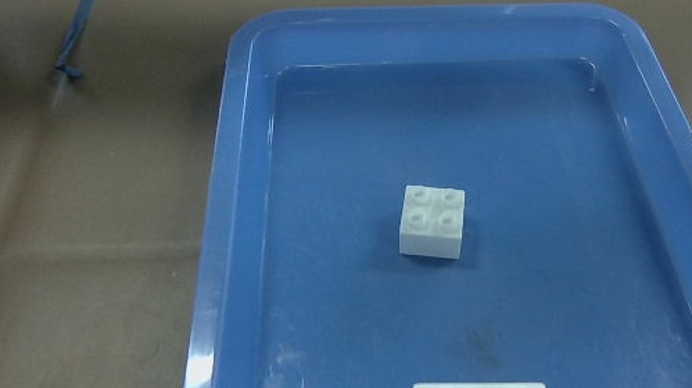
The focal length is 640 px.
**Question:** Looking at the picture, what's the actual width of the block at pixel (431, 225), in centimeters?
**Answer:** About 3.2 centimeters.

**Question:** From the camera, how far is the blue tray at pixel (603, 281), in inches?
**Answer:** About 13.3 inches.

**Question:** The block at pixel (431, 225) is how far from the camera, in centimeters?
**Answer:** About 33.2 centimeters.

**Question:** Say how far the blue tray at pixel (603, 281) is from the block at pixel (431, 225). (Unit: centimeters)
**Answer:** About 9.6 centimeters.

